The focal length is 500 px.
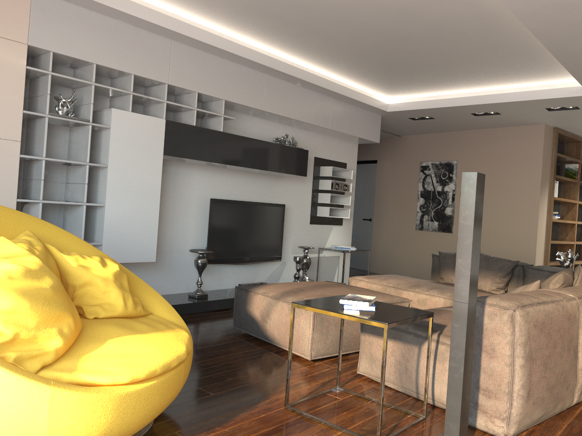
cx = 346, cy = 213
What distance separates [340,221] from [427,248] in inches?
75.7

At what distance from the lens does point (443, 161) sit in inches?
322

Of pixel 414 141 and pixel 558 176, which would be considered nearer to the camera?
pixel 558 176

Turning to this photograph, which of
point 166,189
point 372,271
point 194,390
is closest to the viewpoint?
point 194,390

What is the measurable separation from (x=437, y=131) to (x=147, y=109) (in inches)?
194

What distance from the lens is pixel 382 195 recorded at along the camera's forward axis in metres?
9.16

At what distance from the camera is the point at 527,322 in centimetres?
245

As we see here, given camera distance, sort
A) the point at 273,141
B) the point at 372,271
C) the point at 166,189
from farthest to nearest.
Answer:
the point at 372,271 → the point at 273,141 → the point at 166,189

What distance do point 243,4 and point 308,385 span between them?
3.00 metres

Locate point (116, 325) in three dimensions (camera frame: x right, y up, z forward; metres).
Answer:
(-1.05, -0.52, 2.30)

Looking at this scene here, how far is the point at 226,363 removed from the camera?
3.31 metres

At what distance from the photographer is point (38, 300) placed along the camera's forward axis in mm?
1849

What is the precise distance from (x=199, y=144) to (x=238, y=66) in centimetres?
95

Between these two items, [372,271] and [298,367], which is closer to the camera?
[298,367]

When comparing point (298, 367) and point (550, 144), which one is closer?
point (298, 367)

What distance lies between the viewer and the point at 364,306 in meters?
2.53

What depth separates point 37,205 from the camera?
3731 millimetres

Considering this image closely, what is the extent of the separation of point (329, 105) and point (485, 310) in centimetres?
429

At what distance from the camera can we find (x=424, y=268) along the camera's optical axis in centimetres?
839

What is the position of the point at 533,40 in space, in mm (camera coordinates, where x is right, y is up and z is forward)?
(1659, 1522, 4407)

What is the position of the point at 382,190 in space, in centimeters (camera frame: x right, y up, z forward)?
(68, 41, 917)

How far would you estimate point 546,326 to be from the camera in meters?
2.57

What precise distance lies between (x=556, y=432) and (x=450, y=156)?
5.95 m
